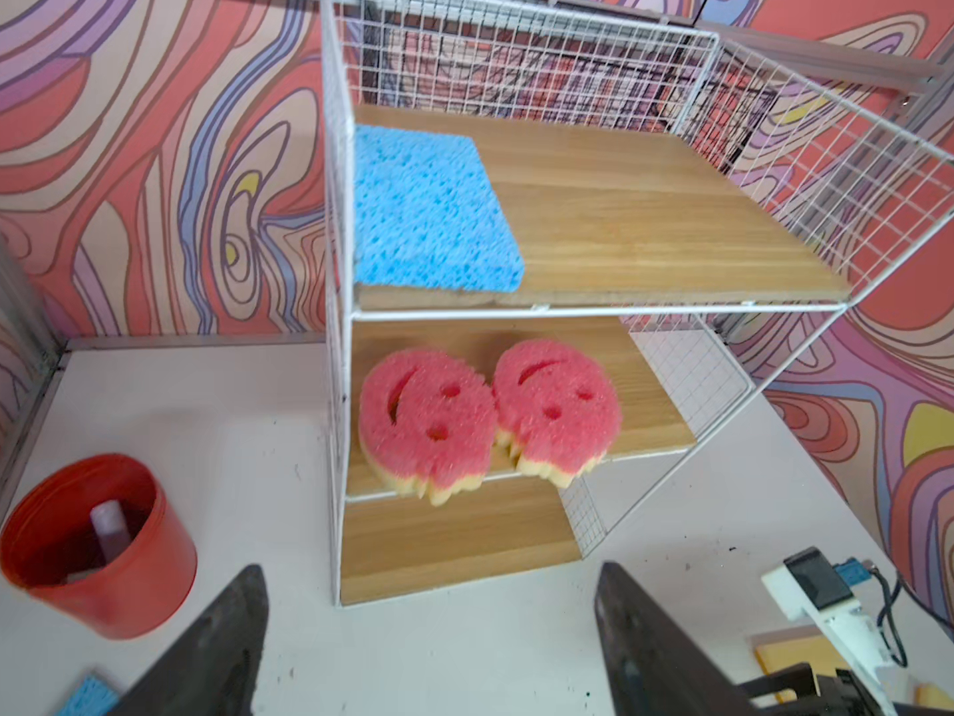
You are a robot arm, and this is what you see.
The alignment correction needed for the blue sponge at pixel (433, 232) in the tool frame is 0.4 centimeters to the right and 3.7 centimeters up.
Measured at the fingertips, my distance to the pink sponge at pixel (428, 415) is 21.9 centimeters.
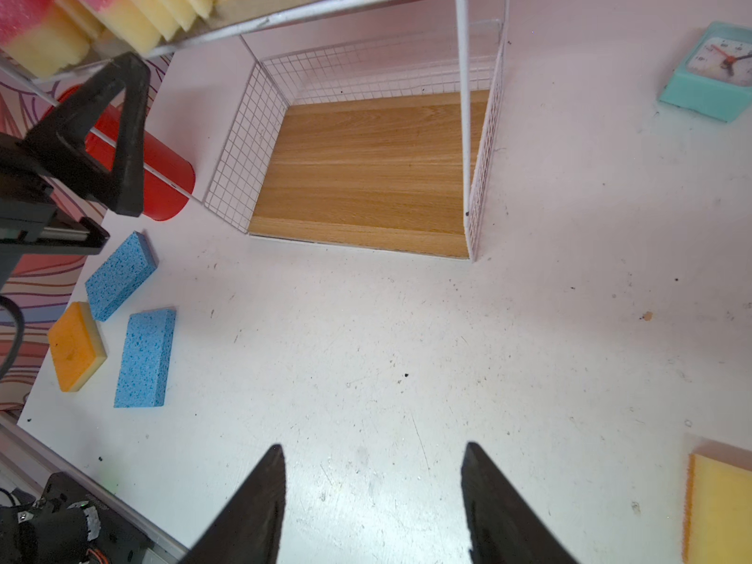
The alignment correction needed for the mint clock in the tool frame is 30.1 centimeters to the right and 11.3 centimeters up.
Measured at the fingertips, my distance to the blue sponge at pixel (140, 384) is 44.4 centimeters.
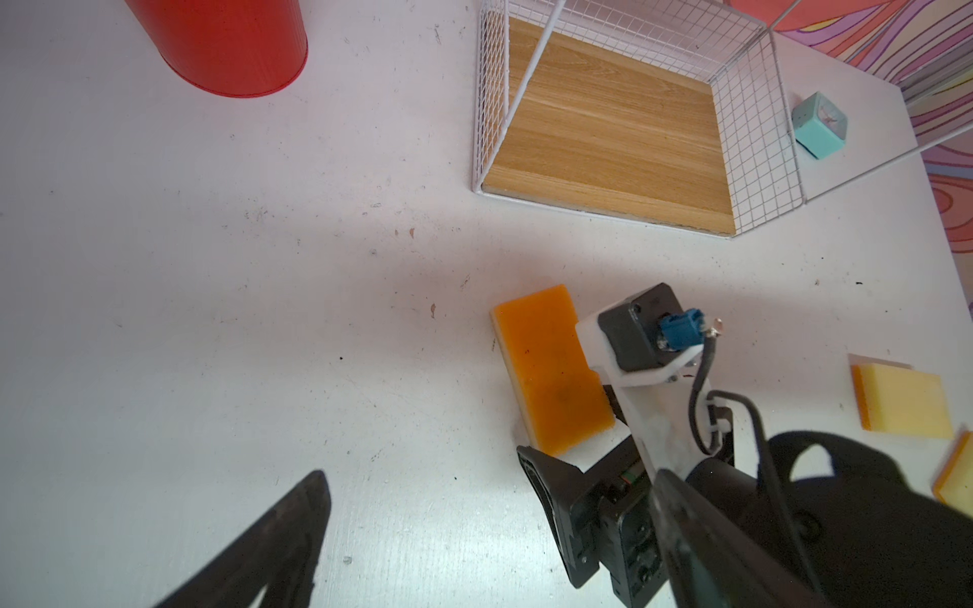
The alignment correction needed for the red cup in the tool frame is 17.1 centimeters to the left and 12.8 centimeters up.
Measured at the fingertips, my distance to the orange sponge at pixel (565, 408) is 18.6 centimeters.
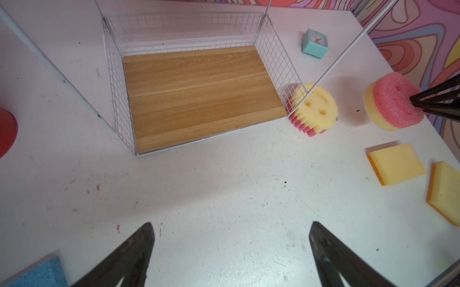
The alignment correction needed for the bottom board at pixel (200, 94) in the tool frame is 5.7 centimeters to the left and 2.4 centimeters up.
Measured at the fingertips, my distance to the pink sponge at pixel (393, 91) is 39.2 centimeters.
